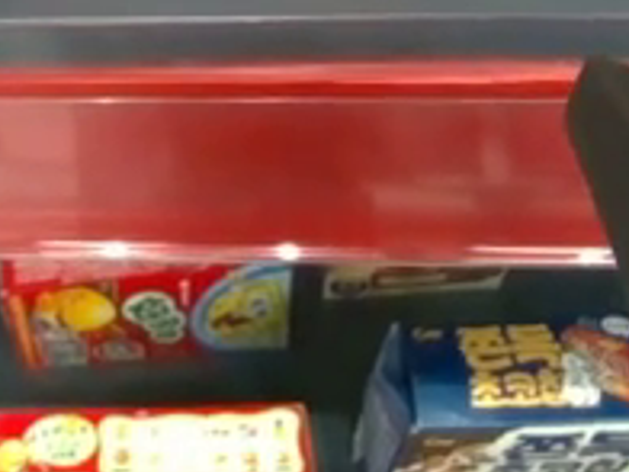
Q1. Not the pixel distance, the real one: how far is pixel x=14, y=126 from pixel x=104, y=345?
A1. approx. 377 millimeters

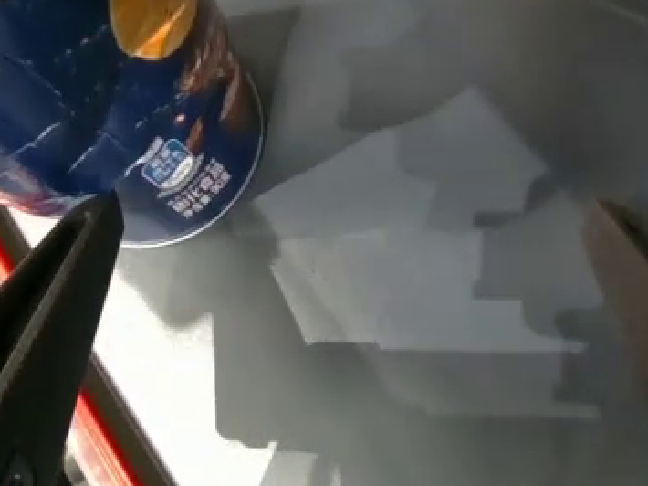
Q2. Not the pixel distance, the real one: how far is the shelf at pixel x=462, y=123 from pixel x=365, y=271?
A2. approx. 54 millimeters

